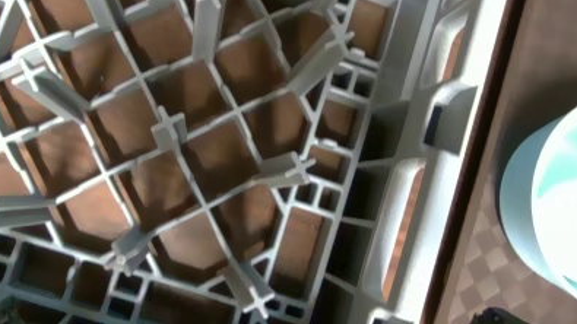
In terms of depth, which comes first from the camera: point (374, 95) or point (547, 56)?

Point (374, 95) is closer to the camera.

What's the distance between point (171, 63) and point (167, 254)?

approx 10.8 centimetres

the camera and point (171, 63) more than 58 centimetres apart? Answer yes or no.

no

Tell me the distance from the viewpoint to point (113, 311).

Approximately 24.3 centimetres.

what is distance of point (167, 254) to the camera

It's roughly 25.8 centimetres from the lens.

i need the depth for point (219, 308)

About 25.8 centimetres from the camera.

Estimate how far from the lens point (157, 98) is.

Around 26.0 centimetres.

